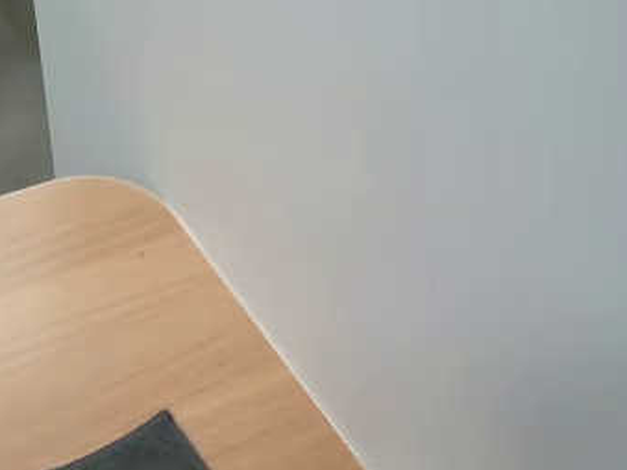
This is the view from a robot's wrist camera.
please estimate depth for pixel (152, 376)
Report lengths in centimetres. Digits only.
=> 29.0
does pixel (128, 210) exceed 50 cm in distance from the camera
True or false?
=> false
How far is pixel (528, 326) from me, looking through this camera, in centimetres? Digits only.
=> 18.8
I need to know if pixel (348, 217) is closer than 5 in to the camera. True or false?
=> false
